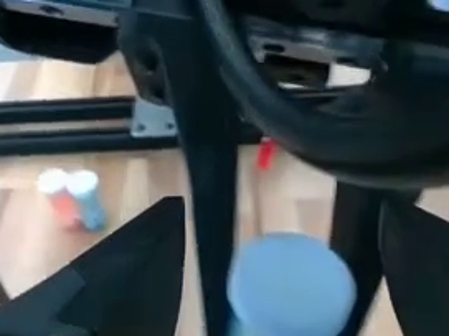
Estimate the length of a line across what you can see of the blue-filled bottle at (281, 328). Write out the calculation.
Physical size ≈ 2.0 cm
Endpoints: (235, 323), (335, 335)
Size in the image = √((335 - 235)² + (335 - 323)²) = 101 px
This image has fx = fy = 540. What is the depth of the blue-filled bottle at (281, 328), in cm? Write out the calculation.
Depth = focal length × physical size / size in the image = 540 × 2.0 / 101 = 10.7 cm
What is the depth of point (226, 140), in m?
0.123
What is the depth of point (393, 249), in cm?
9.9
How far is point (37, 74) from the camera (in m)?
0.701
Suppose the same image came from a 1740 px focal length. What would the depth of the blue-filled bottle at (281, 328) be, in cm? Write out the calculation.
Depth = focal length × physical size / size in the image = 1740 × 2.0 / 101 = 34.5 cm
